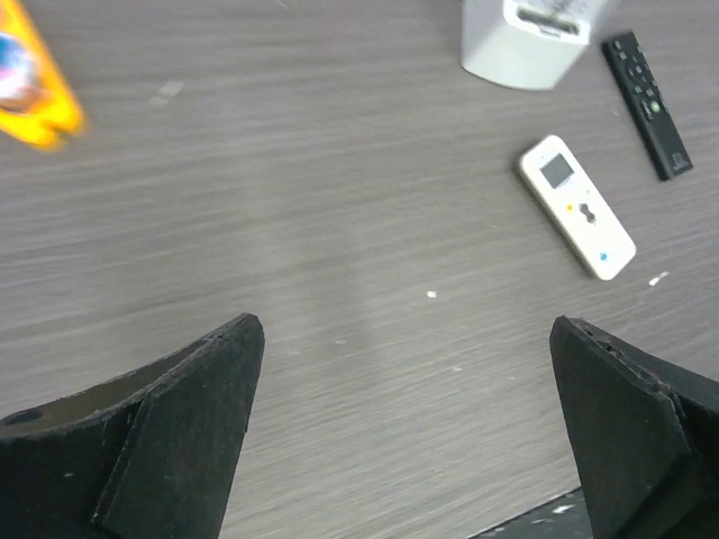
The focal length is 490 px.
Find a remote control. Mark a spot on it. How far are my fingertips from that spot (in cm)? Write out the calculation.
Where the fingertips would meet: at (414, 330), depth ~ 14.9 cm
Remote control: at (562, 185), depth ~ 41.6 cm
Ahead = object depth - fingertip depth = 41.6 - 14.9 = 26.7 cm
Right of the fingertips ~ 12.1 cm
Down from the fingertips ~ -9.1 cm
Total distance = sqrt(ahead**2 + right**2 + down**2) = sqrt(26.7**2 + 12.1**2 + (-9.1)**2) = 30.7 cm
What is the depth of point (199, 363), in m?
0.105
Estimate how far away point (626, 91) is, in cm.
47.2
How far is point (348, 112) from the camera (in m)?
0.381
